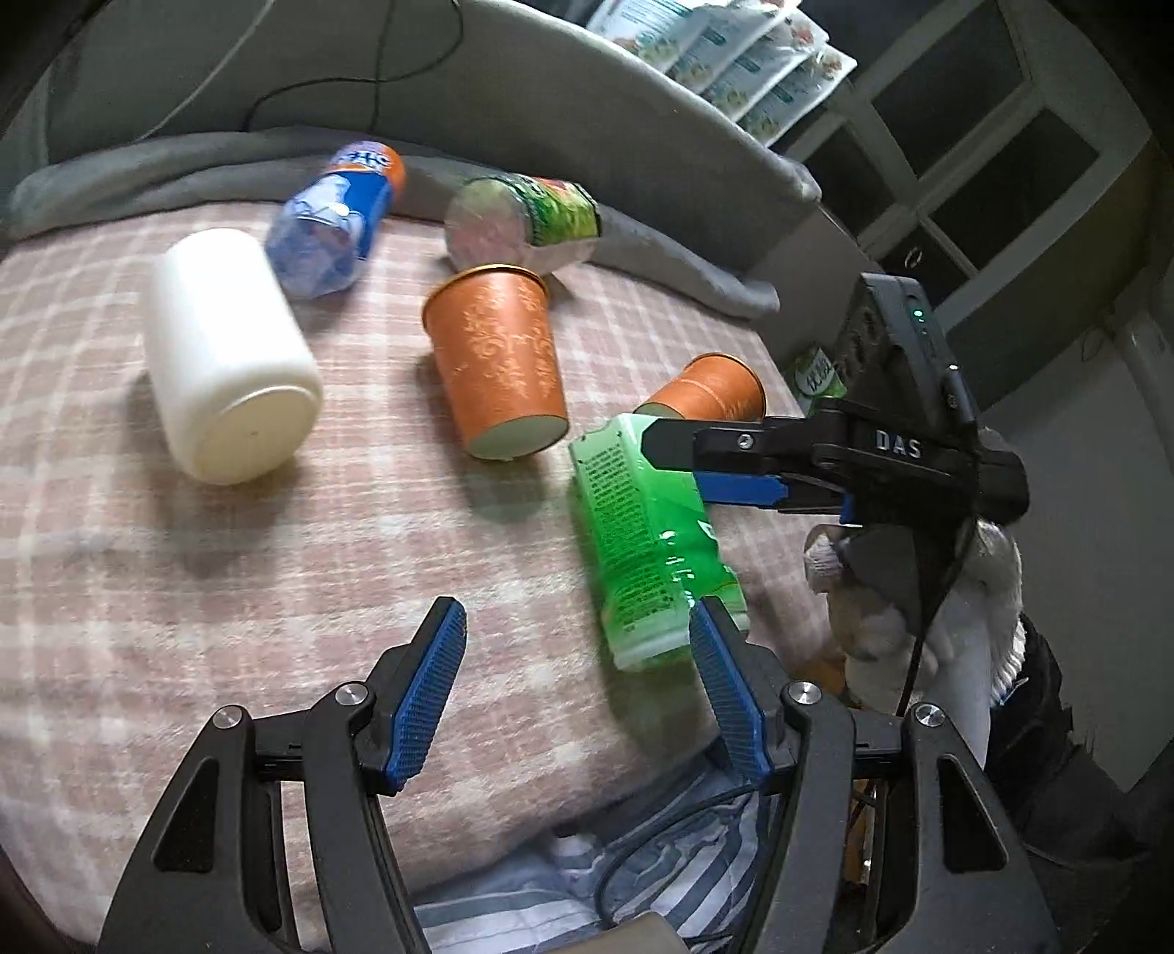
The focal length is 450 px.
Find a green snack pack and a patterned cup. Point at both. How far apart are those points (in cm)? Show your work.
Green snack pack: at (656, 539), depth ≈ 18.9 cm
Patterned cup: at (499, 366), depth ≈ 19.4 cm
Difference in the image plane ≈ 10.2 cm
Depth difference = 19.4 - 18.9 = 0.5 cm
Distance = sqrt(difference in the image plane^2 + depth difference^2) = sqrt(10.2^2 + 0.5^2) = 10.2 cm
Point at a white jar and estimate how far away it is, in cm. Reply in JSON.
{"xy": [223, 360], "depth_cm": 11.0}
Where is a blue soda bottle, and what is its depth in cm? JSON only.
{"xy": [338, 217], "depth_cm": 17.7}
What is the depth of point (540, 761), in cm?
16.7
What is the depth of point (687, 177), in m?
0.374
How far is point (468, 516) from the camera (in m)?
0.208
